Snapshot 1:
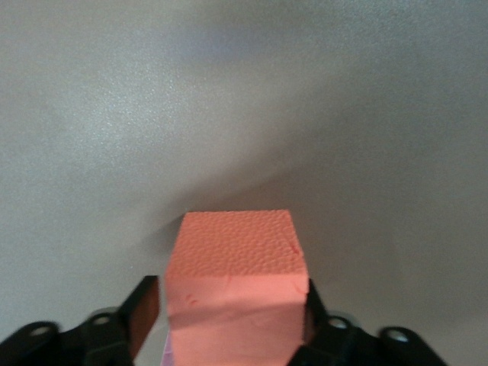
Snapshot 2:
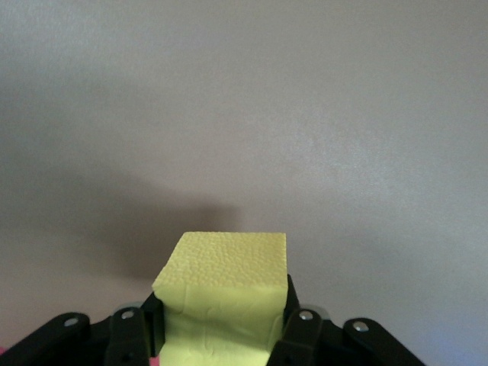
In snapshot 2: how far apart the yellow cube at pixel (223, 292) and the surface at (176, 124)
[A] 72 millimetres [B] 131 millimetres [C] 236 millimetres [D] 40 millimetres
[B] 131 millimetres
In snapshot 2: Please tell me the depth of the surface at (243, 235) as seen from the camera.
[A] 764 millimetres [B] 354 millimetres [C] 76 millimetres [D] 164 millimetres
[D] 164 millimetres
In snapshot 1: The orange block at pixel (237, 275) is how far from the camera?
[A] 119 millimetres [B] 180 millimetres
[A] 119 millimetres
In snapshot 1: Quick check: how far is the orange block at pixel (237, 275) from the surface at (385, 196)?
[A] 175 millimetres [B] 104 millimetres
[B] 104 millimetres
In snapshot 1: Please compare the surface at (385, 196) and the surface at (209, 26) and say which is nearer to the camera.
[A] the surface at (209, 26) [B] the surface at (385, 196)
[A] the surface at (209, 26)
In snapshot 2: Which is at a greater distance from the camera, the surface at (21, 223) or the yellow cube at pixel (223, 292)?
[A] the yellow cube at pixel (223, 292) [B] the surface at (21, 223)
[B] the surface at (21, 223)
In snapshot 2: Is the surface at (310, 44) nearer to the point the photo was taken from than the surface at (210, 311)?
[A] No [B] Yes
[A] No
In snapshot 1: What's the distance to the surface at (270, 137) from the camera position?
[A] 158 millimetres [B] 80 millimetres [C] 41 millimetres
[A] 158 millimetres
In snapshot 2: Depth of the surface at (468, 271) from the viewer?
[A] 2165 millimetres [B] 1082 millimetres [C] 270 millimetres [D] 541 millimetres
[C] 270 millimetres
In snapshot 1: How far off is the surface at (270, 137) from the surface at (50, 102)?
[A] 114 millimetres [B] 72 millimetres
[A] 114 millimetres
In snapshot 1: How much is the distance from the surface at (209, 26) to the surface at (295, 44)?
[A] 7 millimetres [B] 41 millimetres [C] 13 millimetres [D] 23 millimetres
[B] 41 millimetres
